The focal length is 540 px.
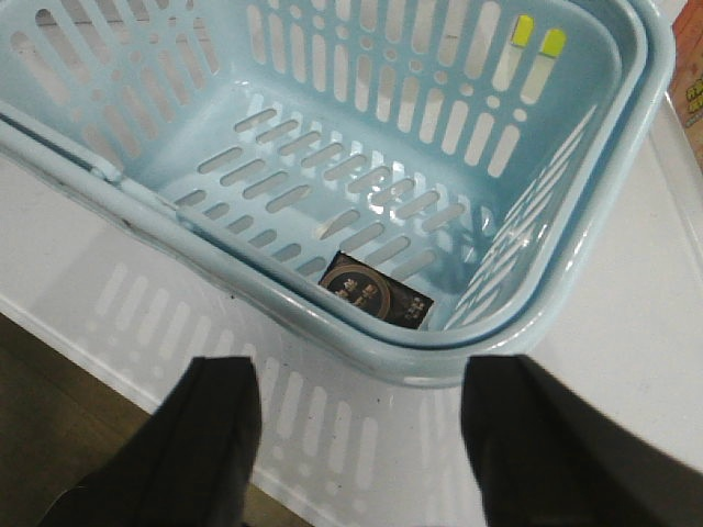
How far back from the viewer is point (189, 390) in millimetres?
101

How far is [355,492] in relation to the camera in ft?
1.111

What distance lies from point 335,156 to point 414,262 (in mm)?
110

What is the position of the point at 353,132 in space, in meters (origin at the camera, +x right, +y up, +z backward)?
(0.004, 0.096, -0.438)

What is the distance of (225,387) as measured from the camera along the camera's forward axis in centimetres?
10.1

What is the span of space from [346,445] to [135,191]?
0.213 meters

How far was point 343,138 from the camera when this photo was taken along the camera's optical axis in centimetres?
43.8

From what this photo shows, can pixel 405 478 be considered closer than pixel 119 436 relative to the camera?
Yes

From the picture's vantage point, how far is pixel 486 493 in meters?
0.095

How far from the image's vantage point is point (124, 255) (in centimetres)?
40.3

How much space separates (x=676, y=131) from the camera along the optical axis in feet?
1.454

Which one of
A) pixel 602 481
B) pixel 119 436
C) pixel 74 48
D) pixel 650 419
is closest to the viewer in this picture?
pixel 602 481

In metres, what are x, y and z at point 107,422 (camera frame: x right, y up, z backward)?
(-0.488, -0.347, -1.106)

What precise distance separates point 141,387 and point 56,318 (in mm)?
81

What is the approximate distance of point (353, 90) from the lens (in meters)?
0.410

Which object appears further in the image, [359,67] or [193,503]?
[359,67]

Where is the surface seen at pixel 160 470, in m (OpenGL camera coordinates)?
(-0.027, -0.032, -0.080)

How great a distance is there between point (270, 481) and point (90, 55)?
0.931 ft

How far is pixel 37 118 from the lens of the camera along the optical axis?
313 mm

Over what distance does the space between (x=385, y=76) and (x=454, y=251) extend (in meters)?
0.135

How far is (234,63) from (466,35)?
0.206 m

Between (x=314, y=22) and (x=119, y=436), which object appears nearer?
(x=314, y=22)

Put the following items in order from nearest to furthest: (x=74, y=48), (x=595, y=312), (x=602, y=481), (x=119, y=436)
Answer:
(x=602, y=481)
(x=74, y=48)
(x=595, y=312)
(x=119, y=436)
